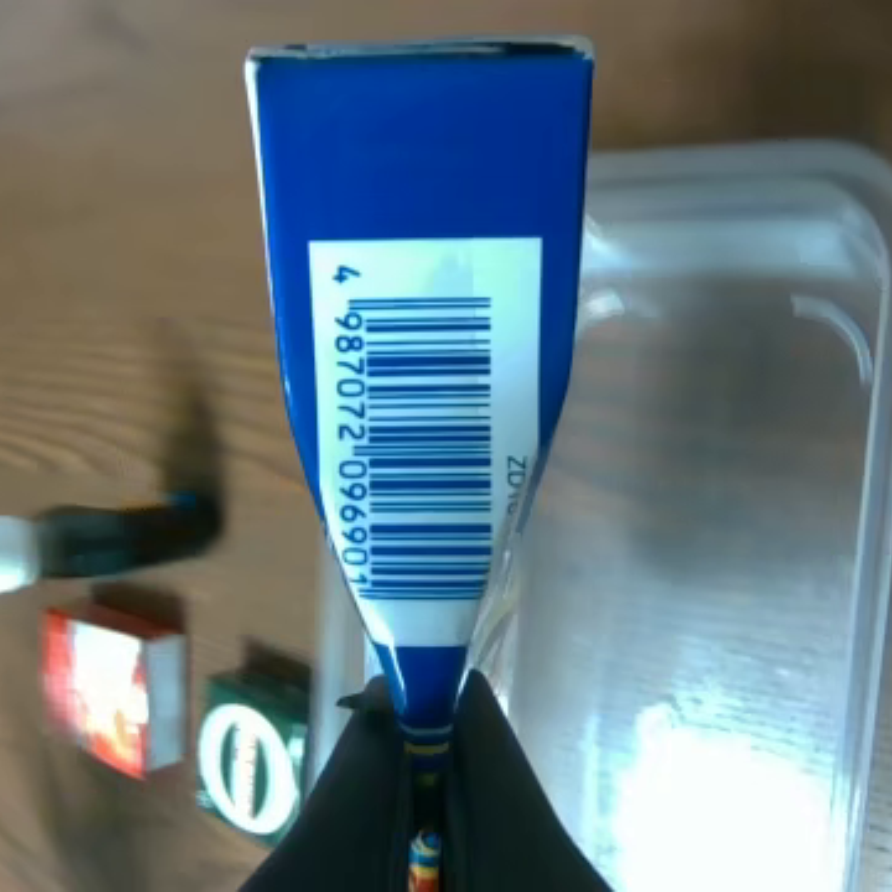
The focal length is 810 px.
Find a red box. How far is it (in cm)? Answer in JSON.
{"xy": [112, 655], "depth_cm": 39.3}
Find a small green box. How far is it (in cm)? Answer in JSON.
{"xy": [253, 719], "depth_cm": 34.8}
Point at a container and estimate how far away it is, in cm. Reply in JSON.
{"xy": [677, 642], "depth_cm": 26.4}
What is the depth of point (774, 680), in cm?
24.7
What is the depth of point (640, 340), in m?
0.267
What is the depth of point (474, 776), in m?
0.072
